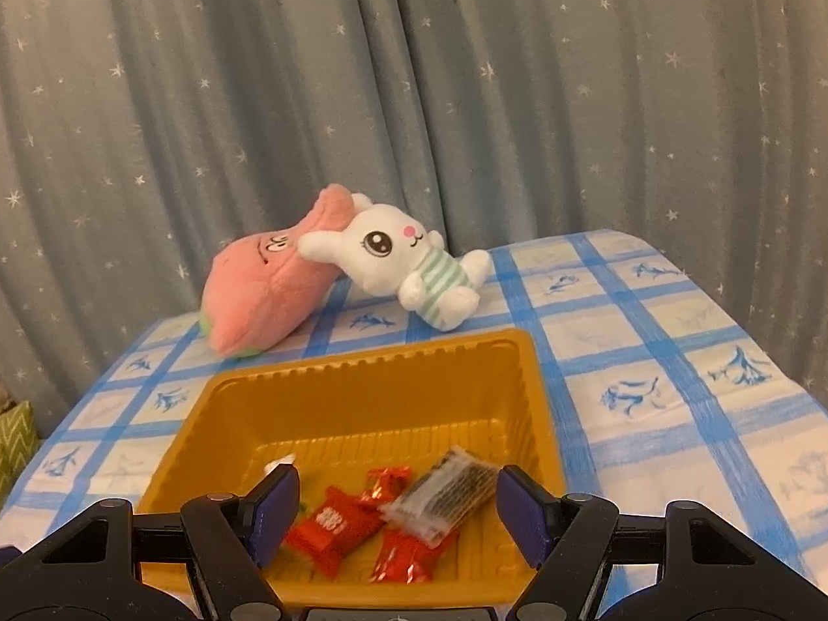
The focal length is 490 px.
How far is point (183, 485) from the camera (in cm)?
32.6
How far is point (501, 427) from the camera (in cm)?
36.7
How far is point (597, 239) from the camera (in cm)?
64.6
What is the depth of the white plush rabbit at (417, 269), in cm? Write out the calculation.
Actual size ≈ 16.0 cm
Edge pixels: (337, 230), (479, 299)
Apparent size = √((479 − 337)² + (299 − 230)²) = 158 px
Depth = focal length × actual size ÷ apparent size = 490 × 16.0 ÷ 158 = 49.6 cm
